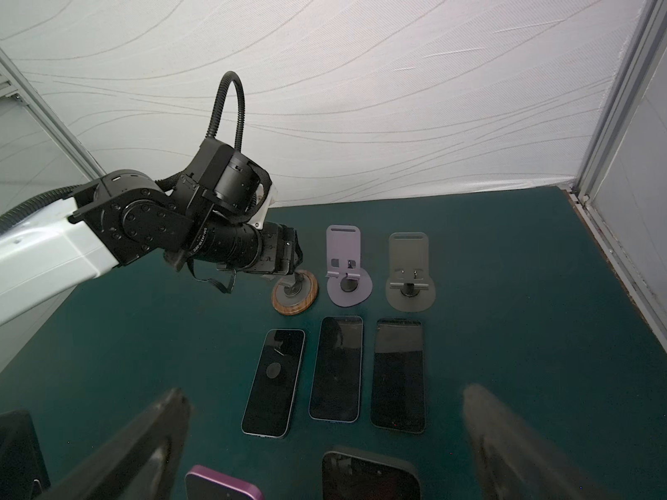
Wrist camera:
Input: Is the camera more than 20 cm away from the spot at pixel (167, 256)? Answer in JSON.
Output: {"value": true}
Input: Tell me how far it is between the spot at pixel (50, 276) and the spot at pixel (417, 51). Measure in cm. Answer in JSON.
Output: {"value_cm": 56.3}
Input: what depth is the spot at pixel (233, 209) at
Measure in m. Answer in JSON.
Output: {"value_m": 0.303}
